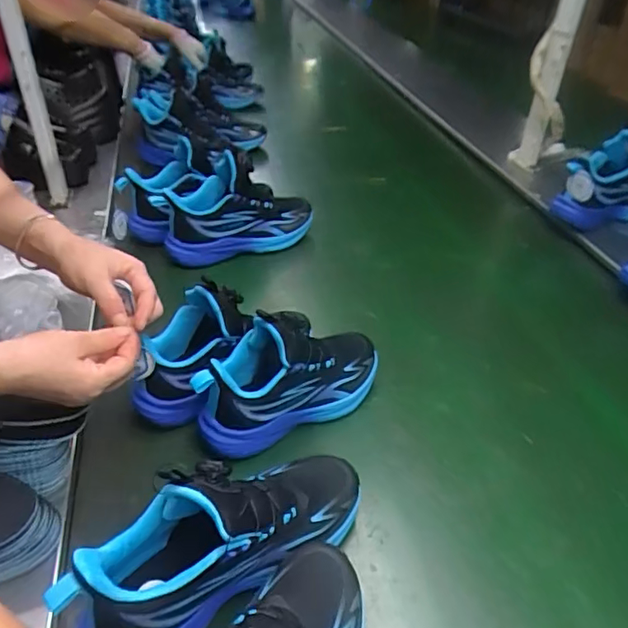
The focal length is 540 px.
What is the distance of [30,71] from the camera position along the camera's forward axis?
856 mm

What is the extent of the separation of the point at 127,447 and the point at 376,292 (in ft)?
1.327

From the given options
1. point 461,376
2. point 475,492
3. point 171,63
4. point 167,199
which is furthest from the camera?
point 171,63

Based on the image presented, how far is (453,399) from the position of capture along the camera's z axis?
65.4cm

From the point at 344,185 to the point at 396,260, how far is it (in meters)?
0.456

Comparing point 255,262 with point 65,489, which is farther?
point 255,262

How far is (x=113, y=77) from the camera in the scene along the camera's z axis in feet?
4.369

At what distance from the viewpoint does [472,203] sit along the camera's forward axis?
3.906 feet

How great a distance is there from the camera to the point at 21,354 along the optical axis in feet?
1.372

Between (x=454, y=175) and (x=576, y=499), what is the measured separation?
2.577ft

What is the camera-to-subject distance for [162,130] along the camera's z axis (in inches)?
41.76

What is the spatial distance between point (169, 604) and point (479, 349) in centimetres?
50.3

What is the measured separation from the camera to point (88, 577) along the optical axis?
359 millimetres

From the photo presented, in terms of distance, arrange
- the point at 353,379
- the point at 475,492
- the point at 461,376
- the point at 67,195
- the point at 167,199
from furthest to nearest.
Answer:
1. the point at 67,195
2. the point at 167,199
3. the point at 461,376
4. the point at 353,379
5. the point at 475,492

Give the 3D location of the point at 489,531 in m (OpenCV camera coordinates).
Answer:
(0.171, 0.211, 0.524)

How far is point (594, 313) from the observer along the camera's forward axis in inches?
33.35

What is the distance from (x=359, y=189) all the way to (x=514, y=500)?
0.850 m

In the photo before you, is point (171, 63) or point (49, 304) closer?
point (49, 304)

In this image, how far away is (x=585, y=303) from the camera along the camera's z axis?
86.4 cm

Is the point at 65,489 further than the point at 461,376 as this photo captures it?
No

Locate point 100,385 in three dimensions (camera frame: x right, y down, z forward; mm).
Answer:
(-178, 59, 450)

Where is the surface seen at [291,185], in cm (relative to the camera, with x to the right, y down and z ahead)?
(-5.2, -29.7, 124.1)

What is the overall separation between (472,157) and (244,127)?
1.611 ft
